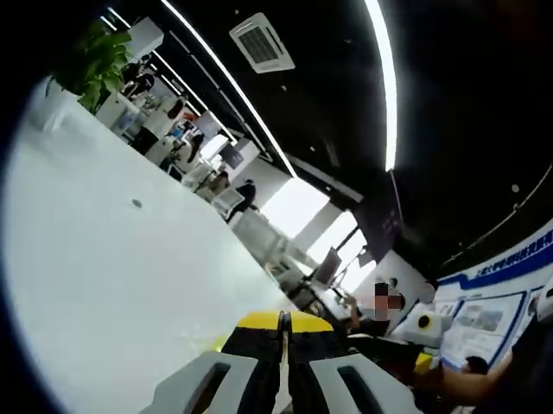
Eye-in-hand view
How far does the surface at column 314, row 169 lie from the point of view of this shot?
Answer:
461.2 centimeters
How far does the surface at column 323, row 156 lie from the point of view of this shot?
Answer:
379.3 centimeters
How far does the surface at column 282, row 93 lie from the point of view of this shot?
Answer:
264.0 centimeters
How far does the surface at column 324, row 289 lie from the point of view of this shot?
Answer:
109.9 centimeters
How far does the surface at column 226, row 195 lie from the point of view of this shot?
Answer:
295.1 centimeters
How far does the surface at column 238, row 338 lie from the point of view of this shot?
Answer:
6.8 centimeters
